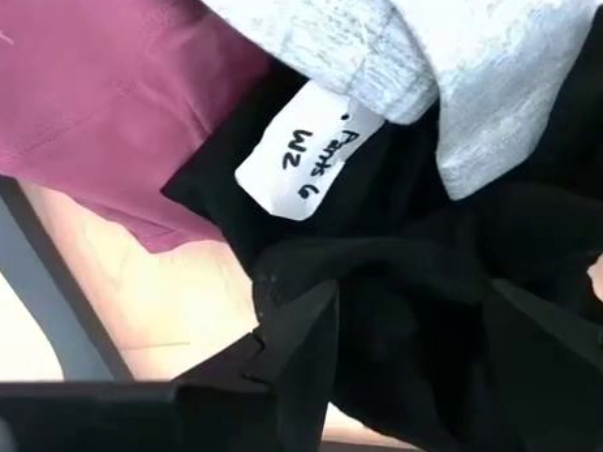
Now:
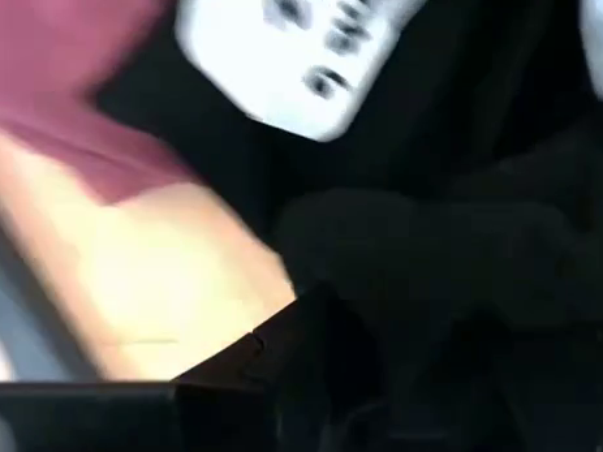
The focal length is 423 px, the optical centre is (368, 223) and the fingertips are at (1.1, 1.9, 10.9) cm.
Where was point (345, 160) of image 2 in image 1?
[315, 228]
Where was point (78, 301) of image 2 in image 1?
[115, 317]
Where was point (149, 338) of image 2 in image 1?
[168, 342]
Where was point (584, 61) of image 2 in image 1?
[442, 185]
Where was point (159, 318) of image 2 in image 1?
[177, 327]
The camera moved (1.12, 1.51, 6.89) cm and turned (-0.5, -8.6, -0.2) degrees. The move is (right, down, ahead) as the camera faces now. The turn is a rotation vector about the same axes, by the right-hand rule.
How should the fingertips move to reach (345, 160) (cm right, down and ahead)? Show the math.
Same point in image 1: (315, 228)
Lens distortion: small
With the camera's turn undone = (315, 228) rotated by (0.5, 8.6, 0.2) degrees = (379, 224)
Parallax in y = 224 - 160 = 64 px
Pixels from centre = 224 - 223 = 1 px
Depth = (focal length · move down - pixels from centre · move ahead) / parallax = (423 · 1.51 - 1 · 6.89) / 64 = (638.73 - 6.89) / 64 = 631.84 / 64 = 9.9 cm
Right of the camera = (x - centre x) · depth / focal length = (345 - 368) · 9.9 / 423 = -0.5 cm
Down from the camera = (y - centre y) · depth / focal length = (160 - 223) · 9.9 / 423 = -1.5 cm
Offset = (right, down, depth) - fingertips = (-0.5, -1.5, 9.9) - (1.1, 1.9, 10.9) = (-1.6, -3.4, -1.0) cm
Between the fingers? no
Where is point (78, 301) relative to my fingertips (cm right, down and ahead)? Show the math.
Same point in image 1: (115, 317)
Lens distortion: small
With the camera's turn undone = (115, 317) rotated by (0.5, 8.6, 0.2) degrees = (195, 306)
Parallax in x = 195 - 78 = 117 px
Pixels from centre = 195 - 368 = -173 px
Depth = (focal length · move right - pixels from centre · move ahead) / parallax = (423 · 1.12 - (-173) · 6.89) / 117 = (473.76 - (-1191.97)) / 117 = 1665.73 / 117 = 14.2 cm
Right of the camera ≈ -9.9 cm
Down from the camera ≈ 2.7 cm
Offset = (right, down, depth) - fingertips = (-9.9, 2.7, 14.2) - (1.1, 1.9, 10.9) = (-11.0, 0.8, 3.3) cm
Between the fingers? no
